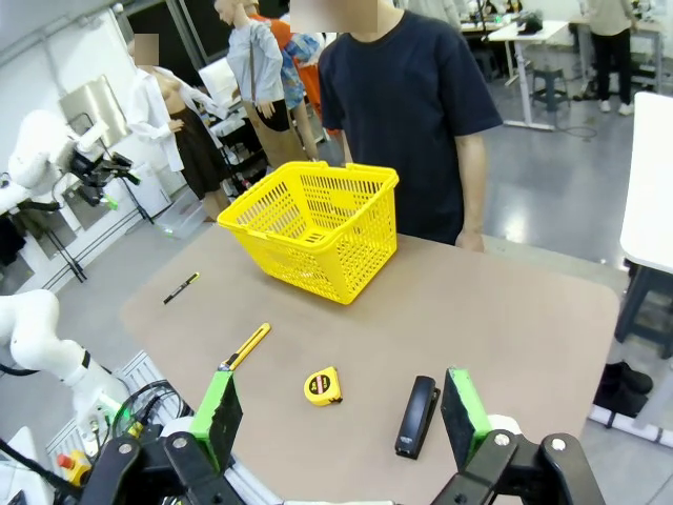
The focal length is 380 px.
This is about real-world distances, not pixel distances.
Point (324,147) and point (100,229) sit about 2.60 meters from each other.
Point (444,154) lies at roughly 0.83 meters from the camera.
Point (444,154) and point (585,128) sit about 2.91 meters from each other.
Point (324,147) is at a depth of 3.73 meters.
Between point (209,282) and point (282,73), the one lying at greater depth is point (282,73).
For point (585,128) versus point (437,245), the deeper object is point (585,128).
